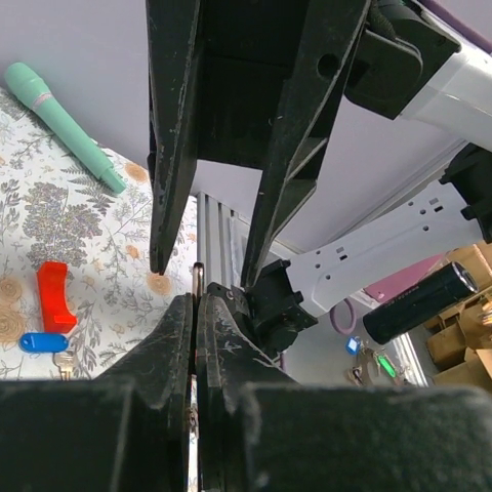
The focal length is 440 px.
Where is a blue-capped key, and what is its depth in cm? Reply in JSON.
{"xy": [42, 341], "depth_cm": 43.8}
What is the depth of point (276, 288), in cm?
51.9
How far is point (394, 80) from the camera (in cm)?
25.3
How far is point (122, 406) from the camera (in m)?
0.034
